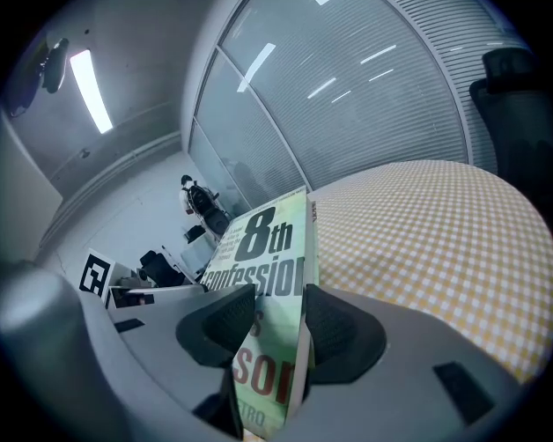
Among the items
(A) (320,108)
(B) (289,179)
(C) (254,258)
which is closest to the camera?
(C) (254,258)

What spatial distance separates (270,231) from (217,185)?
2397 millimetres

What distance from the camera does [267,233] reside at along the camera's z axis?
15.0 cm

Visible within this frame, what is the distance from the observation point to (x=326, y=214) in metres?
0.46

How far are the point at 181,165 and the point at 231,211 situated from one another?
4.794 ft

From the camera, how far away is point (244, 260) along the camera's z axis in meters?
0.14

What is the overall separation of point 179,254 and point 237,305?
2.94 m

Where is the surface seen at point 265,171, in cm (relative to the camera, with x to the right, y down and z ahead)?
(-11.1, -49.9, 128.9)

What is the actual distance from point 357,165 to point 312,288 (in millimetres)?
896

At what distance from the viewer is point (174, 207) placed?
2292 millimetres

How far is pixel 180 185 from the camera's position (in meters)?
2.33

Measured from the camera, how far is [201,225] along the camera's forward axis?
2.45m

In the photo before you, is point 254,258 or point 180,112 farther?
point 180,112

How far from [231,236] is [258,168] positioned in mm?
1271

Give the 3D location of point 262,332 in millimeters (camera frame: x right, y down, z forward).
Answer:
(-11, 86, 85)

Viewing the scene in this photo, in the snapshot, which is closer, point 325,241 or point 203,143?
point 325,241

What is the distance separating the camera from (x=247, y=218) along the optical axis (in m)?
0.20

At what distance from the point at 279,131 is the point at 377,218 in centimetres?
95.7

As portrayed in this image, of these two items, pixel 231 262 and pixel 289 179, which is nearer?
pixel 231 262

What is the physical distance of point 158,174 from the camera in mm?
2132

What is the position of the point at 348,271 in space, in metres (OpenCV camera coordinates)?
(0.132, 0.094, 0.219)

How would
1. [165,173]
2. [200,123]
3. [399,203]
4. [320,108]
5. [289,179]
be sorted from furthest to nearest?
[165,173] > [200,123] > [289,179] > [320,108] > [399,203]

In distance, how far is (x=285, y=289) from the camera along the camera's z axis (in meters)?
0.10
